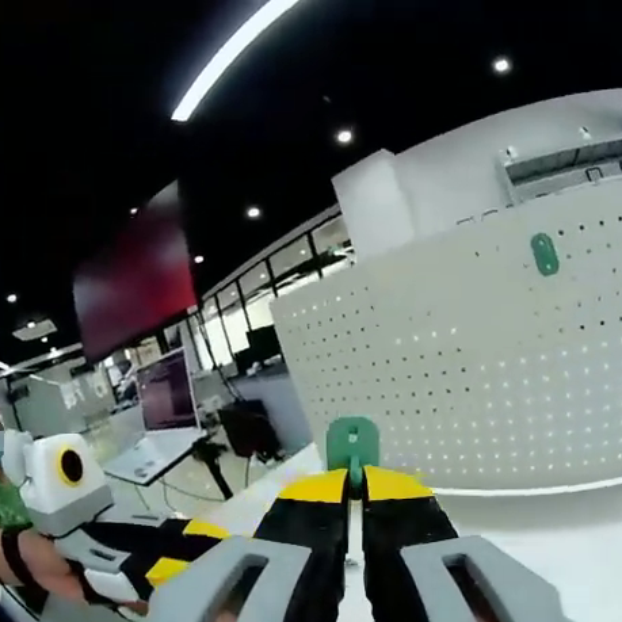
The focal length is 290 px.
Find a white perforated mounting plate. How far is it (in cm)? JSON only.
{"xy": [514, 366], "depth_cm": 29.7}
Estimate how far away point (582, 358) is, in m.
0.246
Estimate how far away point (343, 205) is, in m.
2.872
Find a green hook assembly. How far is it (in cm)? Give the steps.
Position in the image: (354, 443)
Edge pixels: (325, 452), (380, 452)
Span in pixels = 380 - 325 = 55 px
True span ≈ 2.5 cm
Depth = focal length × true span / span in pixels = 290 × 2.5 / 55 = 13.2 cm
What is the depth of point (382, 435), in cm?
43.8
